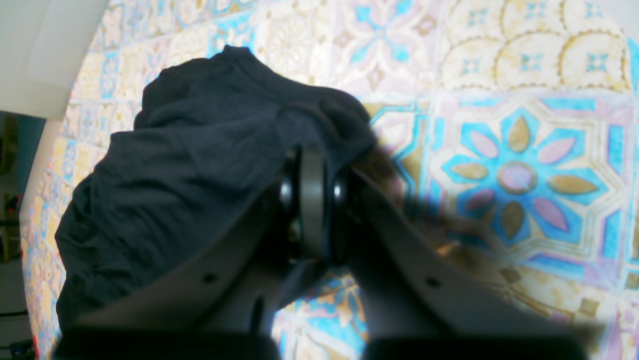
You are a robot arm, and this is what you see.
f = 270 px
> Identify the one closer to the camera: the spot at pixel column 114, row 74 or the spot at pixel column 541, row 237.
Depth-wise, of the spot at pixel column 114, row 74 and the spot at pixel column 541, row 237, the nearer is the spot at pixel column 541, row 237.
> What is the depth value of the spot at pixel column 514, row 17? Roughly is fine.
From the viewpoint of this photo, the spot at pixel column 514, row 17 is 0.15 m away.
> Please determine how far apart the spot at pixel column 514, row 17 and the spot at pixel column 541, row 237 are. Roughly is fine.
The distance of the spot at pixel column 514, row 17 from the spot at pixel column 541, row 237 is about 0.12 m.
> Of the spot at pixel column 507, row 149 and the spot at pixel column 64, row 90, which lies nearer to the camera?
Of the spot at pixel column 507, row 149 and the spot at pixel column 64, row 90, the one in front from the camera's view is the spot at pixel column 507, row 149.
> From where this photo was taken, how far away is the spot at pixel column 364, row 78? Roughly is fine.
The spot at pixel column 364, row 78 is at a depth of 0.20 m.
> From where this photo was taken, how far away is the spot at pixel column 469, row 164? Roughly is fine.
From the lens, the spot at pixel column 469, row 164 is about 0.16 m away.
